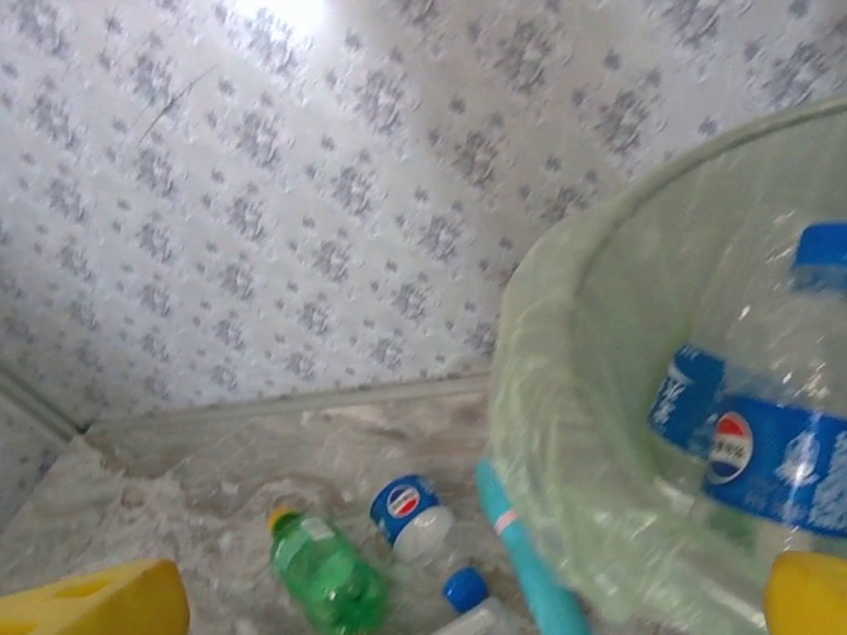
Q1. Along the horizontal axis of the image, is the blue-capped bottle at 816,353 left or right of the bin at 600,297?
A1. right

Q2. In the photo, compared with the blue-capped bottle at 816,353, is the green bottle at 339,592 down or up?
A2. down

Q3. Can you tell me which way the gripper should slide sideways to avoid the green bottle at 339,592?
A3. right

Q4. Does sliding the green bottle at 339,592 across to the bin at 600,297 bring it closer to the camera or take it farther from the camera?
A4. closer

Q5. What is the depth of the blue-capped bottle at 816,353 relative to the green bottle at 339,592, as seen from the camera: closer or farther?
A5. closer

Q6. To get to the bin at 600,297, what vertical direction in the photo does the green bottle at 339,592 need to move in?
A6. up

